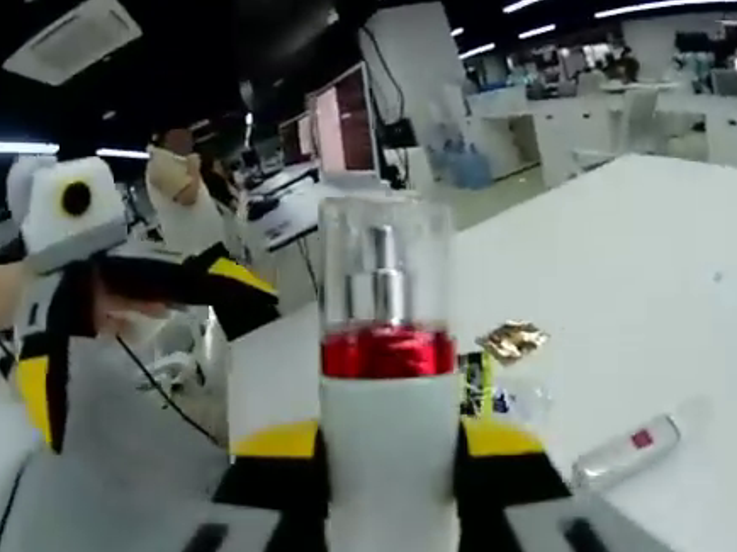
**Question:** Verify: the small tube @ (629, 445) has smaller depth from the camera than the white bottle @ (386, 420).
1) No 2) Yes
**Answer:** 1) No

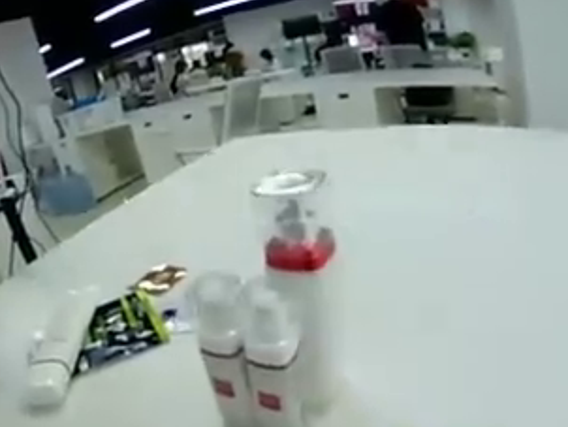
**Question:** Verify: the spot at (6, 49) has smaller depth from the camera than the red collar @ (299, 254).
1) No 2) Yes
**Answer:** 1) No

